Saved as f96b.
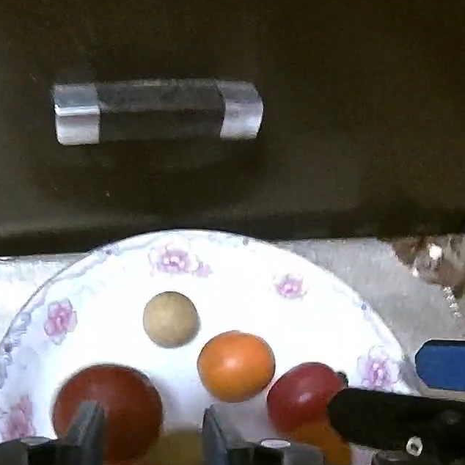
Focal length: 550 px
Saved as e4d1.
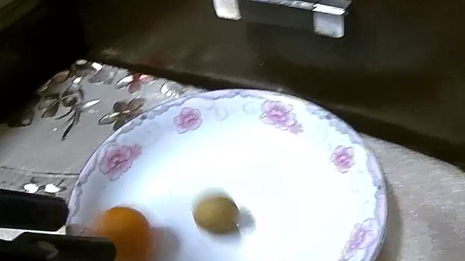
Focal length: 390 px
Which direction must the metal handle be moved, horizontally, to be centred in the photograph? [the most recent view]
left
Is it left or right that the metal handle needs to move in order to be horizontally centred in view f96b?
right
